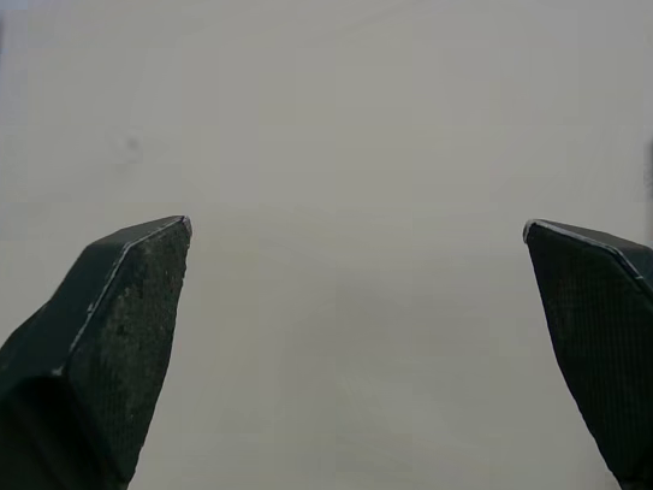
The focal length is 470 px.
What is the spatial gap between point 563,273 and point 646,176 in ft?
0.49

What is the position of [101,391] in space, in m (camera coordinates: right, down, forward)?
(-0.029, 0.019, 0.061)

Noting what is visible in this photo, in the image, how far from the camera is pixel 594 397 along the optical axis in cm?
7.2

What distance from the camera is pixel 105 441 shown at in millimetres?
61

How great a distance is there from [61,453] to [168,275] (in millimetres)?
35

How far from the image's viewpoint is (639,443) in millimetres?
63

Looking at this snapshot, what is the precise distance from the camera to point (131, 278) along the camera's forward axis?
0.226 feet

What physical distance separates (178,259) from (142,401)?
3.0 cm

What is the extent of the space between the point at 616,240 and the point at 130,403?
0.259ft

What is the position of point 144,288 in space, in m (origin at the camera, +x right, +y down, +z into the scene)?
(-0.028, 0.007, 0.074)

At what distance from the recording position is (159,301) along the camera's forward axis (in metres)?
0.08

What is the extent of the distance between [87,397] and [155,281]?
0.03 meters

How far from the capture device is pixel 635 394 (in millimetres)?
64

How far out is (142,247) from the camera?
0.07 meters

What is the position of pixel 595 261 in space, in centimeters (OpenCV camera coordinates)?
(4.2, 0.3, 7.3)

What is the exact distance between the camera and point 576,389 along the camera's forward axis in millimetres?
77

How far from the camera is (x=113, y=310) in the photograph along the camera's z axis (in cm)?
6.4
